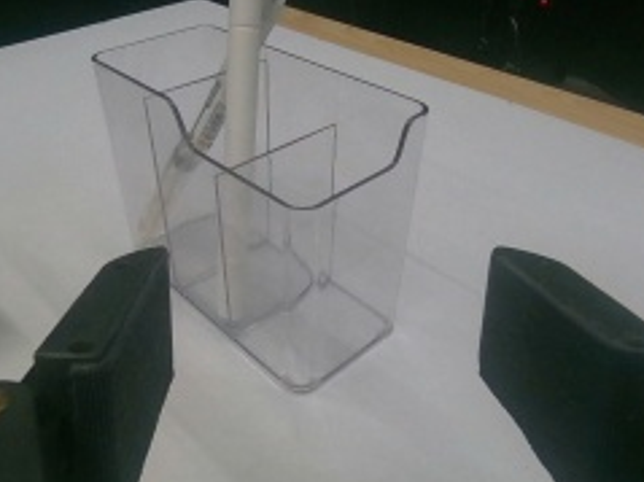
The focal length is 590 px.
straight-line distance the organiser seen at (273, 214) to the surface at (569, 254) (cm): 18.9
the white pen-like stick seen at (238, 79) distance from viewpoint (cm): 23.2
farther one between the surface at (332, 381) and the surface at (421, 114): surface at (332, 381)
far object the organiser seen at (273, 214) vs the surface at (586, 135): surface at (586, 135)
d(the surface at (586, 135), the white pen-like stick seen at (238, 79)) (cm): 27.8
